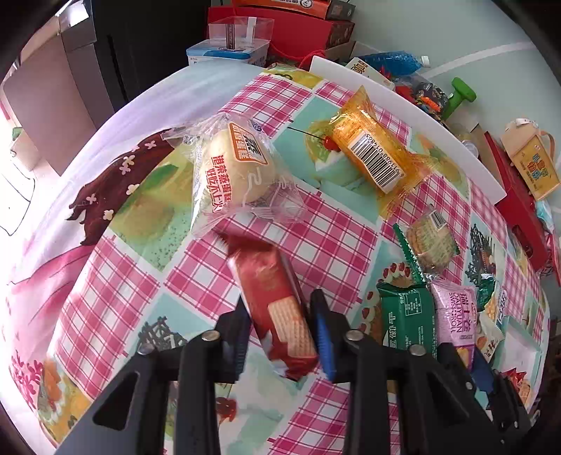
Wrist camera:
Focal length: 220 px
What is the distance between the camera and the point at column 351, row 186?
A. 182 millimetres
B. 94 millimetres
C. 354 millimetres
A
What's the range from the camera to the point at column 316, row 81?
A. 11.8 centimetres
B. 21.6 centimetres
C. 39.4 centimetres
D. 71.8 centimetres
B
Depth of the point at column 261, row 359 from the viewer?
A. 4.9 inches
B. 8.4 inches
A
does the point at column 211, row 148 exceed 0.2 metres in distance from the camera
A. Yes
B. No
B
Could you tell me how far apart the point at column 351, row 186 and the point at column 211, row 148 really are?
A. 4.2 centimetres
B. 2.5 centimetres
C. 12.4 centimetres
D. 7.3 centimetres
C
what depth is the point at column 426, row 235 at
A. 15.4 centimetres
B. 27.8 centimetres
A
